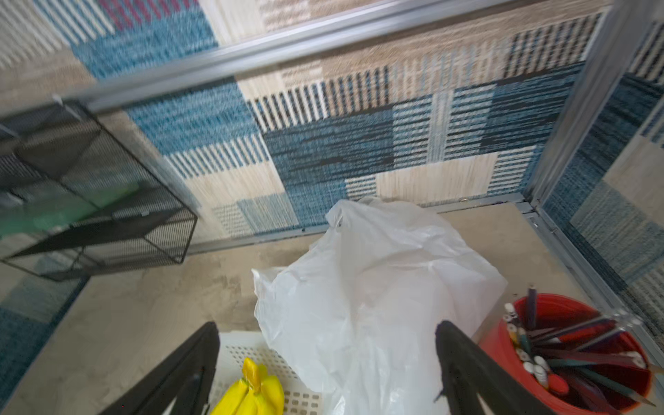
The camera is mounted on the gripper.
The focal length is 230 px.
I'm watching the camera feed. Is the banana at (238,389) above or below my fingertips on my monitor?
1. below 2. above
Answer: 1.
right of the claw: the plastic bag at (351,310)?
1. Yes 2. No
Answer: 1.
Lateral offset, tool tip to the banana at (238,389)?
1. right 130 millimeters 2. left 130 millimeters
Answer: 2.
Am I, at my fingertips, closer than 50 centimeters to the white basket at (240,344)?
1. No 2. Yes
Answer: 2.
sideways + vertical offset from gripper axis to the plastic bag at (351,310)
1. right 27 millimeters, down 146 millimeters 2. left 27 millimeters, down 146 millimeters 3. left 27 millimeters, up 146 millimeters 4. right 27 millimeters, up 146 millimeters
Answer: 1.
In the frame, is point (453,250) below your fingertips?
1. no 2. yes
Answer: 1.
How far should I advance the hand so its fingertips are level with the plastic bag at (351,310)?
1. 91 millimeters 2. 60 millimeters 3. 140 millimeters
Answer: 3.
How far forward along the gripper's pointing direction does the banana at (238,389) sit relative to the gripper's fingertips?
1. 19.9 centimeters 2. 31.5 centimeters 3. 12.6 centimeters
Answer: 3.
